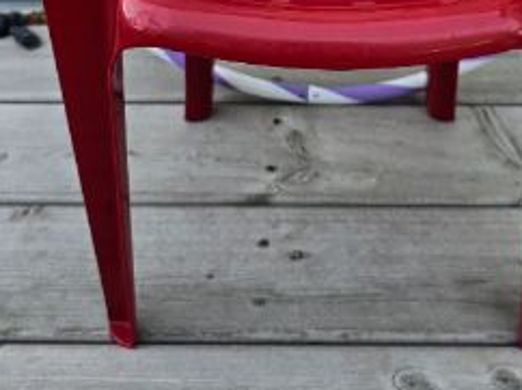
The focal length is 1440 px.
Could you check if the chair front leg at 100,160 is closer to the camera than 62cm? Write 1 for yes and 0 for no.
0
Could you check if point 421,192 is closer to the camera than 220cm? Write 1 for yes and 0 for no.
1
Could you check if point 298,231 is closer to the camera than 60cm? Write 1 for yes and 0 for no.
0
